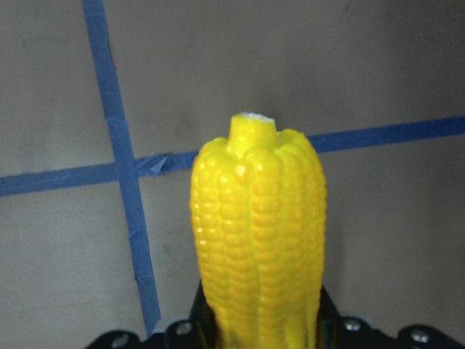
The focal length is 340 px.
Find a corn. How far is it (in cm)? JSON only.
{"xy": [259, 189], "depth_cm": 9.9}
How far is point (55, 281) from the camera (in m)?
0.190
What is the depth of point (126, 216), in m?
0.185
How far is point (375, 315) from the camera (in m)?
0.208
